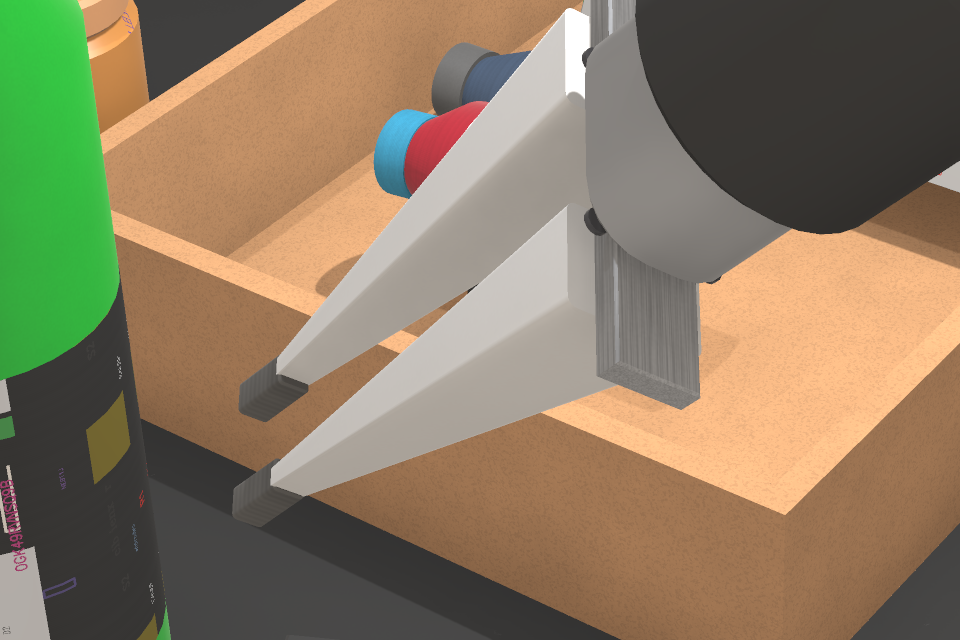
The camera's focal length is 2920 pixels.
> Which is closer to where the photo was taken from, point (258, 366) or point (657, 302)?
Point (657, 302).
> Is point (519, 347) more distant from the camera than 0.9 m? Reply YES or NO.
NO.
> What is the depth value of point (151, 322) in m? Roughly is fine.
0.95 m.
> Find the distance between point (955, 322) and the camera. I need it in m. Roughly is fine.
0.88 m.
